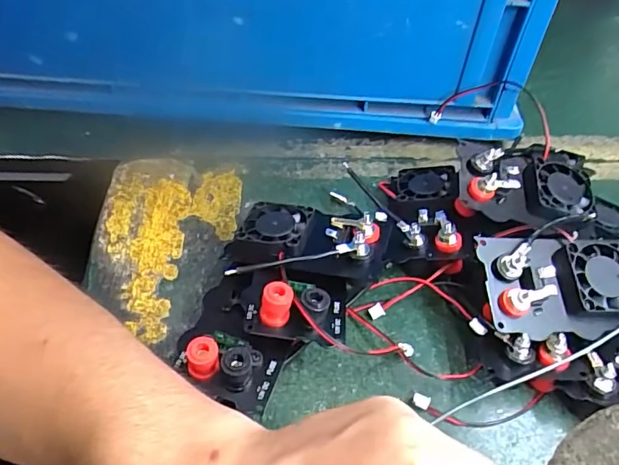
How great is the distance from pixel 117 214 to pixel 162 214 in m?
0.031

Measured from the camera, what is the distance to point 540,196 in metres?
0.307

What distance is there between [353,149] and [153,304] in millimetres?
196

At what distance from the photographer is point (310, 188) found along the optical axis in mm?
372

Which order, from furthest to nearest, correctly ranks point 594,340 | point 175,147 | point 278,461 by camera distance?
point 175,147 > point 594,340 > point 278,461

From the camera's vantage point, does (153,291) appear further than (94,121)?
No

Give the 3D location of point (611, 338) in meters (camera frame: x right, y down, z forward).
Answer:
(0.160, 0.056, 0.266)

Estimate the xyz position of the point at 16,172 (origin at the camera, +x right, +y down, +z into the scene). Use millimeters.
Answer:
(-238, -49, 408)

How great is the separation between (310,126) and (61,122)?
202 millimetres

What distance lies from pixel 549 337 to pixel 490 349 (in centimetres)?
3.1

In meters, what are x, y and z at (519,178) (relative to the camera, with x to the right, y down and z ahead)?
(0.131, -0.034, 0.311)

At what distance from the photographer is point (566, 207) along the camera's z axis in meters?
0.308

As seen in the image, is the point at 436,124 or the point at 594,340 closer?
the point at 594,340

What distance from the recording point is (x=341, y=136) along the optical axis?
1.334 feet

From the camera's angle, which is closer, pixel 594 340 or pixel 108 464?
pixel 108 464

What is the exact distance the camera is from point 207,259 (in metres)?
0.326

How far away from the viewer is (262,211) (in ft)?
1.025

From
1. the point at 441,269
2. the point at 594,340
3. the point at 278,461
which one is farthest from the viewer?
the point at 441,269

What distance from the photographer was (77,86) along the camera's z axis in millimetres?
389

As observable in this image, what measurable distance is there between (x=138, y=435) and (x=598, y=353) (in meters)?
0.228

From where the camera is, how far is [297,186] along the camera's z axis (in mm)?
372

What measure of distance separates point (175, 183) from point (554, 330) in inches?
10.48

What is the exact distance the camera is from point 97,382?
199mm
